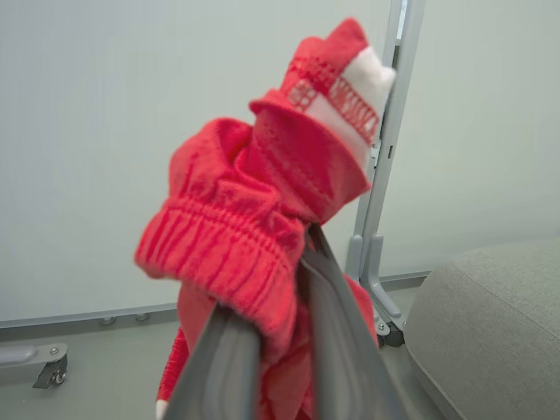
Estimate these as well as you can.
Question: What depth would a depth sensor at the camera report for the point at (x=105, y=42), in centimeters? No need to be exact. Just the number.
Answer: 48

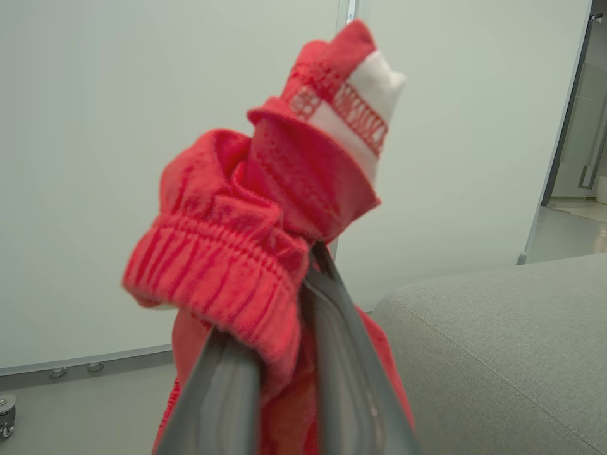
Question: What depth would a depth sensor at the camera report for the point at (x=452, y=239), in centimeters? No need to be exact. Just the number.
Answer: 114

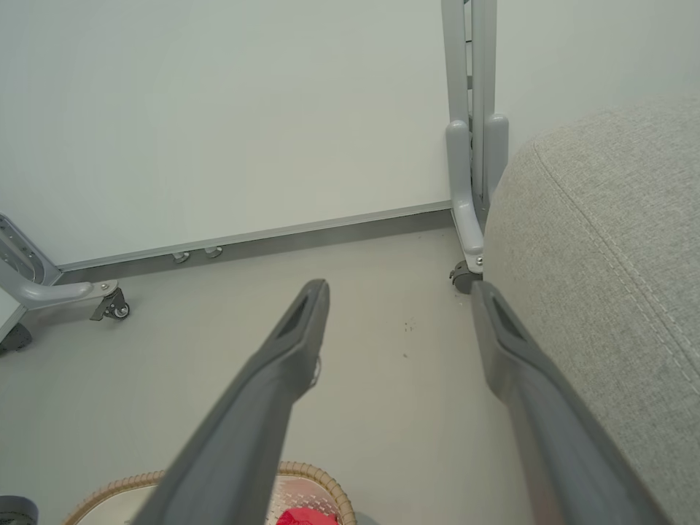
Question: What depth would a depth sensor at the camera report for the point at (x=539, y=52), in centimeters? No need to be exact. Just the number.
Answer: 52

